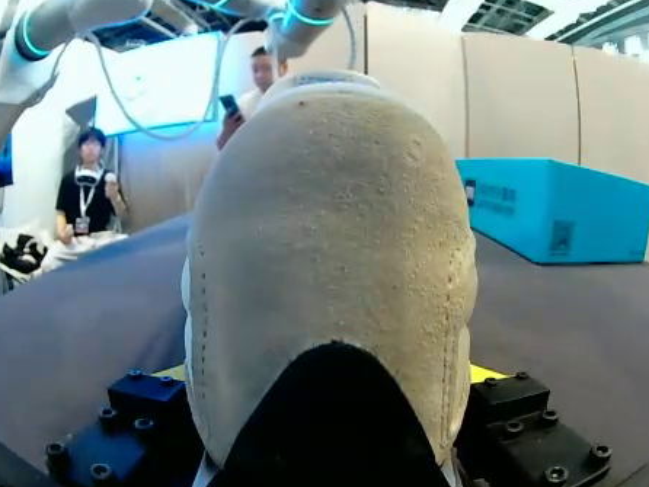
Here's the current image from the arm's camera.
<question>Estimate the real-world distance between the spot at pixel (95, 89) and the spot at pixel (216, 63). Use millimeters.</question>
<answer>~1213 millimetres.</answer>
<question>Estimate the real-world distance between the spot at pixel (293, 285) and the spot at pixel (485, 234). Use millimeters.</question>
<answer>~531 millimetres.</answer>
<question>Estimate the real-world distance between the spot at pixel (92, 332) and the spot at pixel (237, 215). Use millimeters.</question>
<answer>~203 millimetres.</answer>
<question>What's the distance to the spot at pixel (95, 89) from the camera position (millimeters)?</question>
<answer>~1766 millimetres.</answer>
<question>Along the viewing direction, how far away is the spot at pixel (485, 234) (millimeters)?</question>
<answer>~500 millimetres.</answer>
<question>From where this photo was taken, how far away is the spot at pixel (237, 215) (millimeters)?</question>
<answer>~64 millimetres.</answer>
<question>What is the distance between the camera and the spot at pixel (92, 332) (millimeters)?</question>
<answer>~174 millimetres.</answer>
